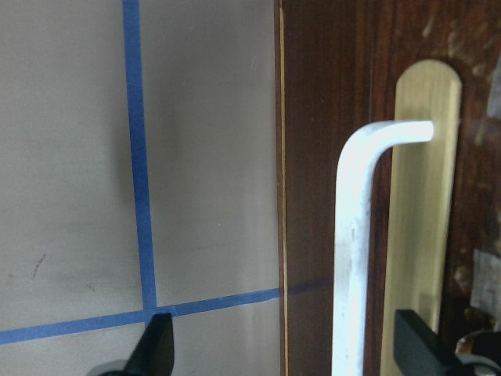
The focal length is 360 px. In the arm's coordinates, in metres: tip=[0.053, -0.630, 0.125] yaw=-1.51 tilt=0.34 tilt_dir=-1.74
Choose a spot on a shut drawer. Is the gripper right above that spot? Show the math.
Shut drawer: at (384, 77)
Where the gripper would land: (215, 234)
Gap right in the picture ≈ 0.048 m
Gap up in the picture ≈ 0.103 m
Picture right, in the arm's axes = (cos(yaw), sin(yaw)) = (cos(-1.51), sin(-1.51)) = (0.061, -0.998)
Picture up, in the arm's axes = (-sin(yaw), cos(yaw)) = (0.998, 0.061)
Move = gap right * picture right + gap up * picture up = 0.048 * (0.061, -0.998) + 0.103 * (0.998, 0.061) = (0.106, -0.042) m
Goal = tip + move = (0.053, -0.630) + (0.106, -0.042) = (0.159, -0.672) m
Distance to move = sqrt(0.106^2 + (-0.042)^2) = 0.114 m
Lined up (within 0.02 m)? 0.114 >= 0.02, so no
